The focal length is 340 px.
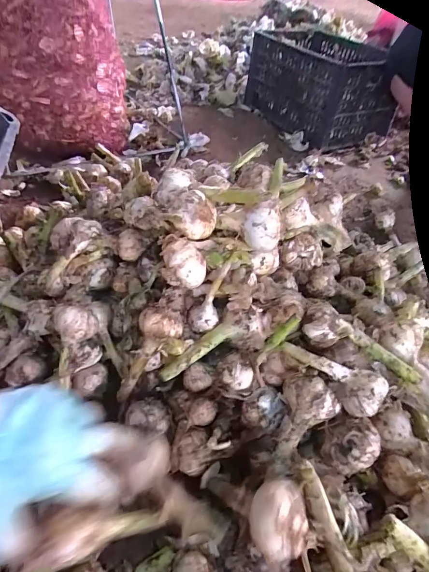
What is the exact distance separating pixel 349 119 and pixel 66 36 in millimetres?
759

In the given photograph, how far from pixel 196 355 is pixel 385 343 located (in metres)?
0.208

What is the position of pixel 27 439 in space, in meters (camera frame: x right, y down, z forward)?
(-0.120, 0.099, 0.220)

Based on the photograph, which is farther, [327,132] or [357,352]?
[327,132]

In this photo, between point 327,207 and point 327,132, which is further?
point 327,132

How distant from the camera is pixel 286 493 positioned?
0.928 ft

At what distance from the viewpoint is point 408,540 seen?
0.878 feet

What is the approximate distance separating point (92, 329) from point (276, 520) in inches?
10.28

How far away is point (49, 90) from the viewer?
757mm

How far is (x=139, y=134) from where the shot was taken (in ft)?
3.166

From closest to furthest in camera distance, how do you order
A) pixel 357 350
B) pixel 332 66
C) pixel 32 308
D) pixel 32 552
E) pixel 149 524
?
pixel 32 552
pixel 149 524
pixel 357 350
pixel 32 308
pixel 332 66

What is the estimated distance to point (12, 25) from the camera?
0.657 metres

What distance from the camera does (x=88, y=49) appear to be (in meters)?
0.767

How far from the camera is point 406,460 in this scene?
34.9 centimetres

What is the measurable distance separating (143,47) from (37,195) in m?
1.272

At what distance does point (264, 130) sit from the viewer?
107.7 cm

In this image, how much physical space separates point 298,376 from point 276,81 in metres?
1.052

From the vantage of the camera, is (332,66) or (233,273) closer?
(233,273)

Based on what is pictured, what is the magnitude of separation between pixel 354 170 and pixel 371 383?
31.18 inches

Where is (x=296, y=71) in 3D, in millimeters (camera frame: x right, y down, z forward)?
(242, -631, 1006)

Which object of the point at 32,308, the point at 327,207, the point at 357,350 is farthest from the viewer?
the point at 327,207

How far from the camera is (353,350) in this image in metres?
0.368

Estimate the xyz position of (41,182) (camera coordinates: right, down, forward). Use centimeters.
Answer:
(-39.8, -23.7, 78.6)
